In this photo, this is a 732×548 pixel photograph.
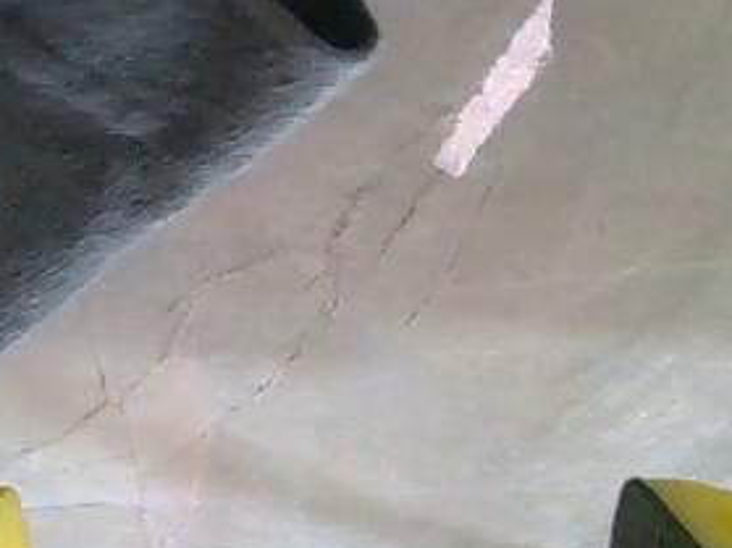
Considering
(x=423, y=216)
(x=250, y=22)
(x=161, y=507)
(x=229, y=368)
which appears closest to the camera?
(x=250, y=22)

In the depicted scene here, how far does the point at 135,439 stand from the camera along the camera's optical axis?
15.1cm

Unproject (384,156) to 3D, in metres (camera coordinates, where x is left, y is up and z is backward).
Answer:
(-0.002, 0.012, -0.106)

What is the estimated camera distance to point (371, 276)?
12.0 centimetres

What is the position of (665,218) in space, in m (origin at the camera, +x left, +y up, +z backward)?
(-0.031, 0.006, -0.111)

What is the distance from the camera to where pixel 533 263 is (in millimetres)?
117

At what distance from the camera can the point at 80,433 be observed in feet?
0.495

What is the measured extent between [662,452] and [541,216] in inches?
1.95

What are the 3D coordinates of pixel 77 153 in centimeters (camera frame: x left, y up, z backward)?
(2.8, 1.2, -9.8)

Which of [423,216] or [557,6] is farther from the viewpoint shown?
[423,216]

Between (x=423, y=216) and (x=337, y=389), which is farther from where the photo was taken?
(x=337, y=389)

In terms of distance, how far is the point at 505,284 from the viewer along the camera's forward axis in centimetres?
12.0

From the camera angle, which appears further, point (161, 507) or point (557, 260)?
point (161, 507)

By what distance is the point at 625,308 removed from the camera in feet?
0.401

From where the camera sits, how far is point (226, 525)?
16.9cm

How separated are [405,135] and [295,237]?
2.0 centimetres

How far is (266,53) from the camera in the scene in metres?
0.087

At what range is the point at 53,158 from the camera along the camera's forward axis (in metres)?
0.099

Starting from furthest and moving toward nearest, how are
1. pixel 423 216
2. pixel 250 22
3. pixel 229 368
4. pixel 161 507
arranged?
pixel 161 507
pixel 229 368
pixel 423 216
pixel 250 22

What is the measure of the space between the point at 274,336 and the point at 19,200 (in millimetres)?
39

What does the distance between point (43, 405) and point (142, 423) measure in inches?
0.56

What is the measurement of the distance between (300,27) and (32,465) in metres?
0.099

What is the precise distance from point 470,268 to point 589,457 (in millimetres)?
43
